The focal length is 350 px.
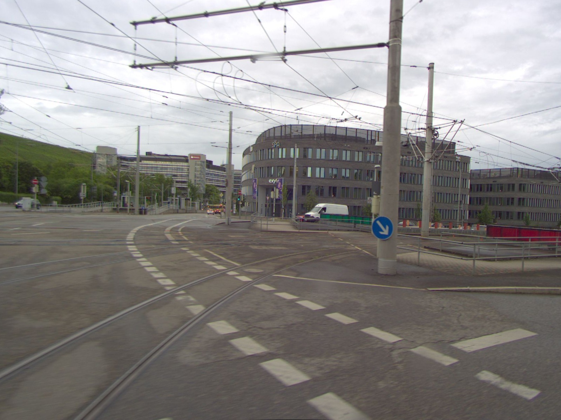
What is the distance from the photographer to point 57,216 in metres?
17.1

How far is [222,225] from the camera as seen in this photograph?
21685mm

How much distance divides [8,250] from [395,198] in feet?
27.1

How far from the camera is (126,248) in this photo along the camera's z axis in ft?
26.4

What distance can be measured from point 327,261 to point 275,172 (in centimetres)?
6305

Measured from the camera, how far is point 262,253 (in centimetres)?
960

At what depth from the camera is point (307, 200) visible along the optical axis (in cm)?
6949

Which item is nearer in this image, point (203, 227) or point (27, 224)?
point (27, 224)

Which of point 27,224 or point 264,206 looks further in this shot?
point 264,206

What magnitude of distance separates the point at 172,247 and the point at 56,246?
8.08 feet

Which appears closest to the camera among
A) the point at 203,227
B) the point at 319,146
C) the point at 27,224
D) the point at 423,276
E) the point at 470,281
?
the point at 470,281

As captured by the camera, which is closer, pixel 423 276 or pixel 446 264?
pixel 423 276

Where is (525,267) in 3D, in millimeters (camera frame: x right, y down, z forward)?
(7817, 1781, 10713)

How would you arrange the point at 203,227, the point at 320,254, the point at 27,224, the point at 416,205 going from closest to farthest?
the point at 320,254, the point at 27,224, the point at 203,227, the point at 416,205

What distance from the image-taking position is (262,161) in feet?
242

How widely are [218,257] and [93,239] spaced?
3621 millimetres

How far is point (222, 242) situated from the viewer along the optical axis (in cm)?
1145

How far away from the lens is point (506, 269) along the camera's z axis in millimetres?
9953

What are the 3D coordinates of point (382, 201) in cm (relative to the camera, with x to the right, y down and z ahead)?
(373, -30, 1246)

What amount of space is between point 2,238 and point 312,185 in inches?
2494

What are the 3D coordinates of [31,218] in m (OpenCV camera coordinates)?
(-9.86, 0.34, 14.11)

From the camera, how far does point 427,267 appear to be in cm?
960

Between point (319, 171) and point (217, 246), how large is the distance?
6099 cm
